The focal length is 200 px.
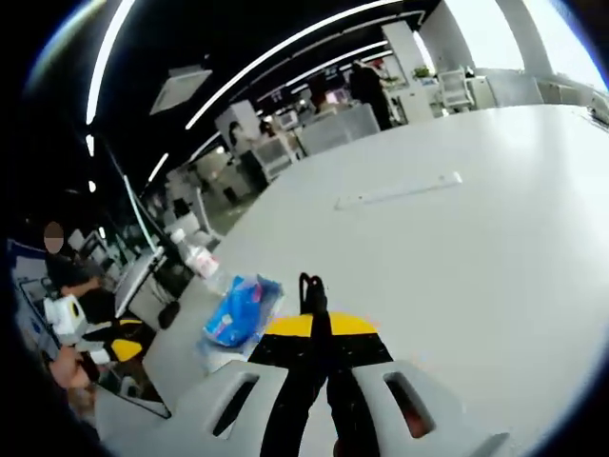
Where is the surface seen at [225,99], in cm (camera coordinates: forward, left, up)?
(408.3, 227.1, 313.9)

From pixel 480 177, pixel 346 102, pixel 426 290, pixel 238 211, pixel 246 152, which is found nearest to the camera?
pixel 426 290

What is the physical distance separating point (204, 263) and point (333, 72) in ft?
11.10

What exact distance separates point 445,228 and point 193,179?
4.96m

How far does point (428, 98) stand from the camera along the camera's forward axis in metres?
2.26

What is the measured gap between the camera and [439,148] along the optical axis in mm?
484

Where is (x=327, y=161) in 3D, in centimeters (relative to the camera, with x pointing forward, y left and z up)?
(84.8, -5.9, 26.6)

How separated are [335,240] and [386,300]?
0.574ft

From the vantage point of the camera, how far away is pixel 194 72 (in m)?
2.01

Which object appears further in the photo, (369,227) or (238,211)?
(238,211)

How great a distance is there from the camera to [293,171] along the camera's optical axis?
975mm

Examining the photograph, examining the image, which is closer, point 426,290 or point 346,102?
point 426,290

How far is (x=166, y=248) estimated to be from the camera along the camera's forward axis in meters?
0.58

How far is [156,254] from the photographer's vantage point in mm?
438

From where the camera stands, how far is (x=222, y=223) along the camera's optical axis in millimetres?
3532

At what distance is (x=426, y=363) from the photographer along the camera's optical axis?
0.14 m

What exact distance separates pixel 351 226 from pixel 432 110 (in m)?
3.23
